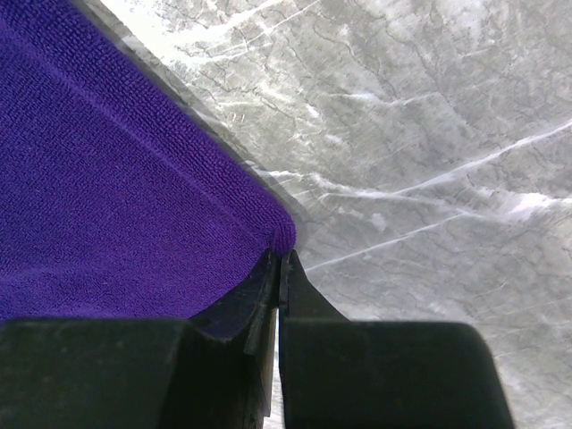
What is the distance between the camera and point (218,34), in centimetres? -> 10.5
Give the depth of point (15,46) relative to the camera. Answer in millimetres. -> 108
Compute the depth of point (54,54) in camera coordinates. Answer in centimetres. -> 11.0
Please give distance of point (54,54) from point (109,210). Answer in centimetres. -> 5.9
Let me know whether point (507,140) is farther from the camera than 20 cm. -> No
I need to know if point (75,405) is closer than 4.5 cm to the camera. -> Yes
